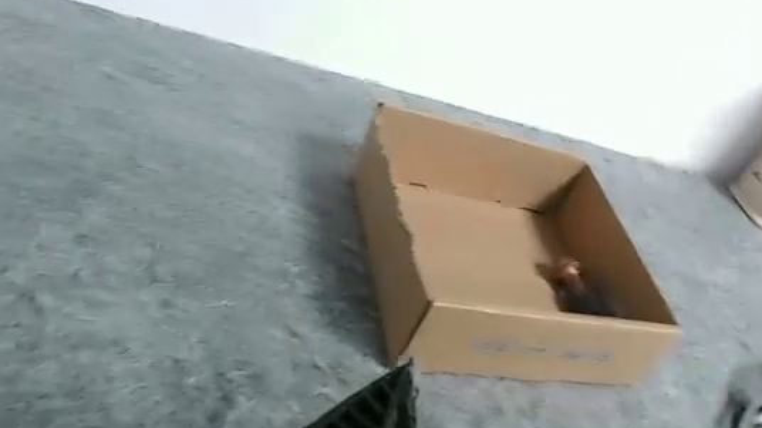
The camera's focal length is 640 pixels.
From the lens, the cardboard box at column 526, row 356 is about 32.2 cm away.
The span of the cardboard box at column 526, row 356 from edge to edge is 16.5 cm.
